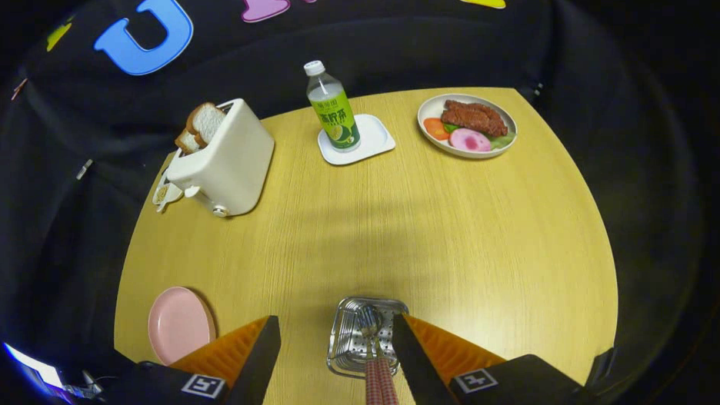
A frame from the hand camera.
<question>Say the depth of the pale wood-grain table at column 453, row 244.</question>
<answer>Around 0.327 metres.</answer>
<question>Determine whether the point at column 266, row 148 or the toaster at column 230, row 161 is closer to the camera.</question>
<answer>The toaster at column 230, row 161 is closer.</answer>
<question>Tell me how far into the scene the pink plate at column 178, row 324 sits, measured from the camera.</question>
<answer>It's about 0.339 metres away.</answer>
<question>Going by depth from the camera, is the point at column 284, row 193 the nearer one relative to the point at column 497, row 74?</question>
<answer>Yes.</answer>
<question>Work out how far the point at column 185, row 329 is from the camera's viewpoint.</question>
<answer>It's roughly 0.332 metres from the lens.</answer>
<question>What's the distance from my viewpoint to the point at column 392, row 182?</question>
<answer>0.417 metres or so.</answer>
